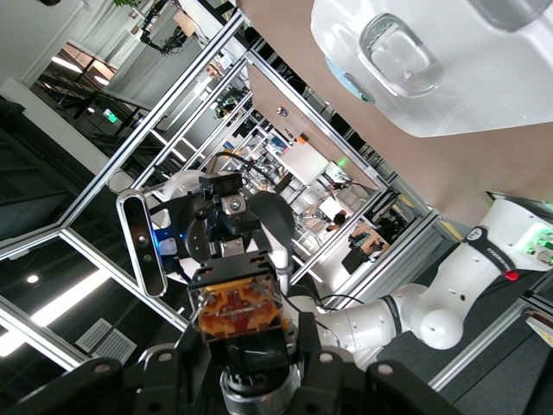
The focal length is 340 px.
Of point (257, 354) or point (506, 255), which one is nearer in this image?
point (257, 354)

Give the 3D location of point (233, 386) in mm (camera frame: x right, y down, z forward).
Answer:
(-18, 71, 134)

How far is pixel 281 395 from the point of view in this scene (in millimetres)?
133

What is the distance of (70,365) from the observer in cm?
95.3

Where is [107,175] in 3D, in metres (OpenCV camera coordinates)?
(-0.714, -0.138, 1.388)

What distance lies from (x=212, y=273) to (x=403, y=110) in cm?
40.5

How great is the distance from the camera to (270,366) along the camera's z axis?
130mm

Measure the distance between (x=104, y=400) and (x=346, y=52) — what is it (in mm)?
457

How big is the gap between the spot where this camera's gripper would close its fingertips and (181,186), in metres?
0.224

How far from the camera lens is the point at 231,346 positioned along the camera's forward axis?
0.424ft

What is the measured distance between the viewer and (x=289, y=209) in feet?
1.390

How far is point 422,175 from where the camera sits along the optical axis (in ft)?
3.946

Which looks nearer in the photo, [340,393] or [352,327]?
[340,393]

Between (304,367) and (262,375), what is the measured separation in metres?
0.023

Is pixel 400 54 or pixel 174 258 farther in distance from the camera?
pixel 400 54

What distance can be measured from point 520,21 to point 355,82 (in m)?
0.300

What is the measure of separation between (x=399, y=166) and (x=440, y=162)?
0.373m

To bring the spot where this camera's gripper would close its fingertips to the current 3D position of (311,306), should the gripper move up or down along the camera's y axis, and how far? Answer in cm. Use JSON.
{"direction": "down", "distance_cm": 15.3}

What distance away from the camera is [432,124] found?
0.420 metres

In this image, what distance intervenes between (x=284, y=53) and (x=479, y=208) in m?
0.874

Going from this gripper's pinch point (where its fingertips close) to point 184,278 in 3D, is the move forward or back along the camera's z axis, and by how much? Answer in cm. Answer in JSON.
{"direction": "forward", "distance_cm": 14.5}

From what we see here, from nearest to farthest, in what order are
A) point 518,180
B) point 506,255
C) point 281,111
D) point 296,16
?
point 518,180
point 506,255
point 296,16
point 281,111

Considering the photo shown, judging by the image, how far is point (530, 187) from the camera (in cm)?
69.1

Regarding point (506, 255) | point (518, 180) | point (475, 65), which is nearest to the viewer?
point (475, 65)

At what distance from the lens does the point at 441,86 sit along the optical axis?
0.340m

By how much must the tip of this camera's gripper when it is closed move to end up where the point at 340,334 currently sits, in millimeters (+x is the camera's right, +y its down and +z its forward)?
(158, 238, 628)

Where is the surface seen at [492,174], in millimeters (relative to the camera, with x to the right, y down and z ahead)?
(500, -81, 777)
